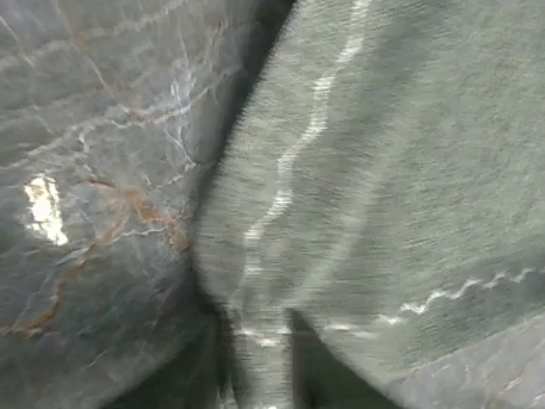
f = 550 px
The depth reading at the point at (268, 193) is 15.2 centimetres.
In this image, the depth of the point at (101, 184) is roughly 12.8 centimetres.
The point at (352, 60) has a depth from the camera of 15.9 centimetres.
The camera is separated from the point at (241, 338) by 15.5 centimetres.
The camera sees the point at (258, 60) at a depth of 15.3 centimetres.
